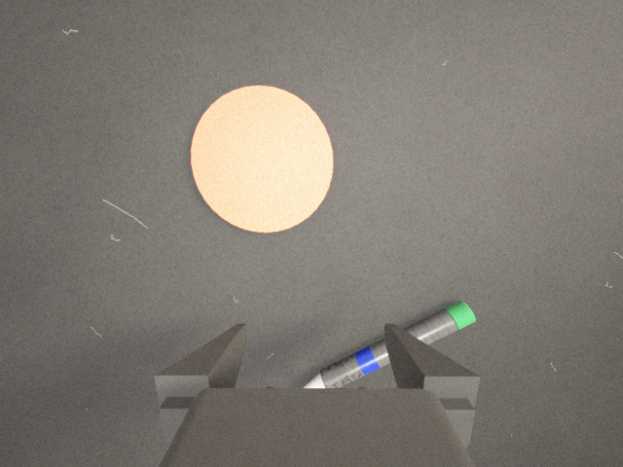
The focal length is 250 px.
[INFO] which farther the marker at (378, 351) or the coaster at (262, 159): the marker
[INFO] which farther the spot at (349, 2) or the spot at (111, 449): the spot at (111, 449)
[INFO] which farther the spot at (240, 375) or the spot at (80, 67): the spot at (240, 375)
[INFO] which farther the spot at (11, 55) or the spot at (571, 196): the spot at (571, 196)
